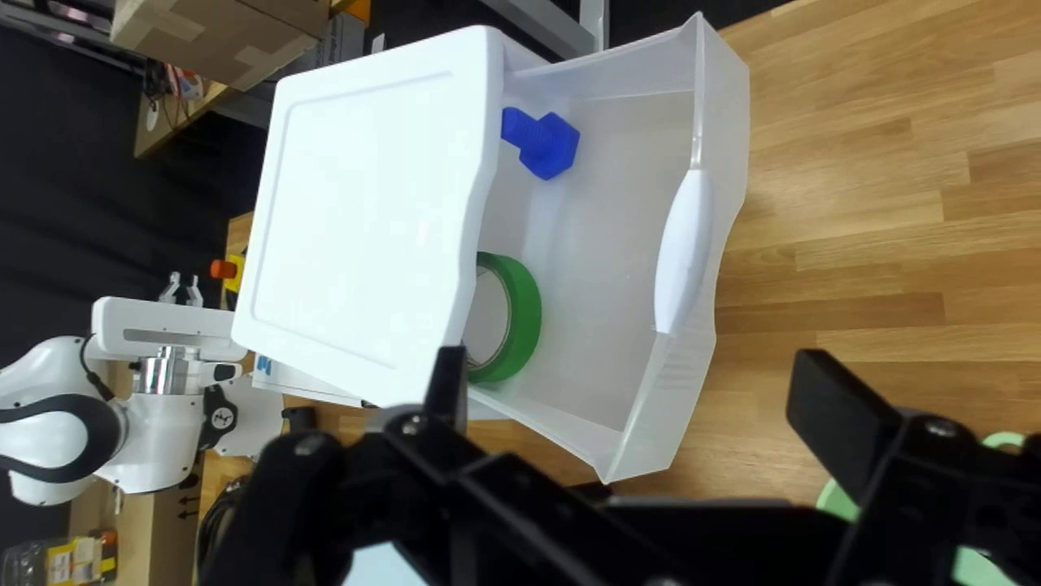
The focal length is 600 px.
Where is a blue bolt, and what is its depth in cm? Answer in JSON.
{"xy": [544, 144], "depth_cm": 44.4}
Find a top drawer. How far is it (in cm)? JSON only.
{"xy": [619, 243], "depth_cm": 42.7}
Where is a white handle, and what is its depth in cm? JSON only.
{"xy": [684, 251], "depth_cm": 31.0}
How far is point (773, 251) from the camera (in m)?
0.57
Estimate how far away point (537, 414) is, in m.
0.39
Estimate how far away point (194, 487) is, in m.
1.52
